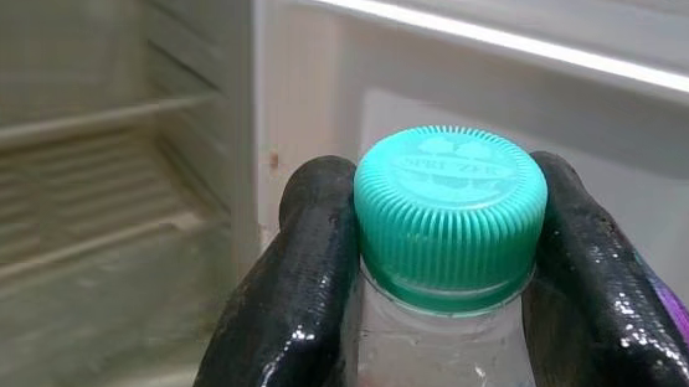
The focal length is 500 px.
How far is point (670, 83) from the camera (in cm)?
27.7
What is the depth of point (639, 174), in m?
0.338
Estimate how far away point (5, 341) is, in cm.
56.9
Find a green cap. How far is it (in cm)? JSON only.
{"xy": [451, 197], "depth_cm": 7.2}
